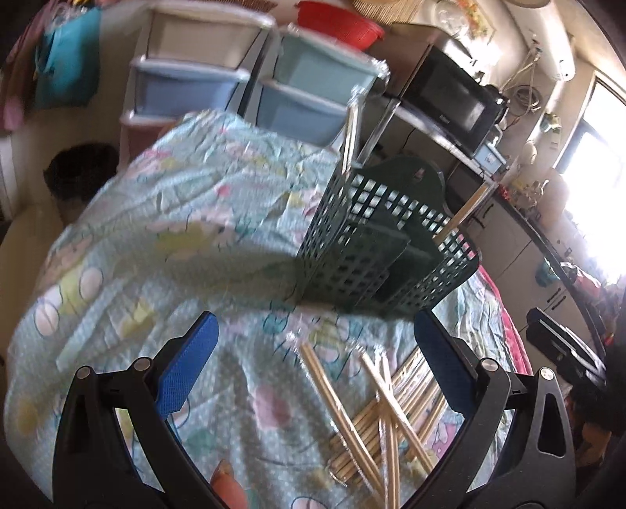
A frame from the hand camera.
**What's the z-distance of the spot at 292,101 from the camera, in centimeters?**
57.5 centimeters

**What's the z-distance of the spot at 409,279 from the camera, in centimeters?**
22.7 centimeters

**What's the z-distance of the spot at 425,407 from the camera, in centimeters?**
19.0 centimeters

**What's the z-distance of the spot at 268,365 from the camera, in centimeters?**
17.2 centimeters

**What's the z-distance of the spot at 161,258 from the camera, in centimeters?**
19.4 centimeters

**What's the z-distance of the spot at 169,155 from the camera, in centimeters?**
31.5 centimeters

